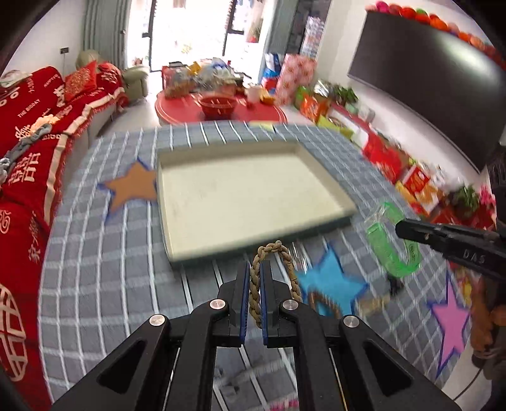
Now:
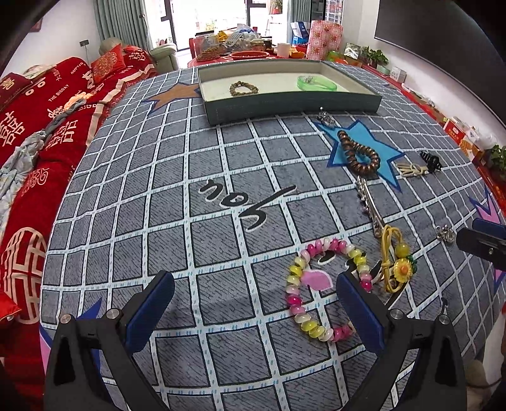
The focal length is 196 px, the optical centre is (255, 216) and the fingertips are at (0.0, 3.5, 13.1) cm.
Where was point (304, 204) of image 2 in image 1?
[271, 377]
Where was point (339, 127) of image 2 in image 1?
[310, 270]
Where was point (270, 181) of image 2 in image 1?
[241, 356]
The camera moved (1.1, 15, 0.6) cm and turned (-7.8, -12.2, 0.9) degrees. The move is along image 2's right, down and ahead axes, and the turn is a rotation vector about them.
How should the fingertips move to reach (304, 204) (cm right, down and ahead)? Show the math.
Same point in image 1: (271, 377)
Lens distortion: too large to triangulate
Depth by eye ≈ 15.7 cm
Right of the camera ≈ 4.1 cm
Down from the camera ≈ -1.0 cm
Offset = (right, down, depth) - fingertips = (4.1, -1.0, 15.7) - (0.0, 3.5, 13.1) = (4.1, -4.5, 2.6) cm
Between the fingers? no
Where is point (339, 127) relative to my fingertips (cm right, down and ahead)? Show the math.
Same point in image 1: (310, 270)
Lens distortion: too large to triangulate
Depth by eye ≈ 22.3 cm
Right of the camera ≈ 11.2 cm
Down from the camera ≈ -11.8 cm
Offset = (right, down, depth) - fingertips = (11.2, -11.8, 22.3) - (0.0, 3.5, 13.1) = (11.2, -15.3, 9.2) cm
Between the fingers? no
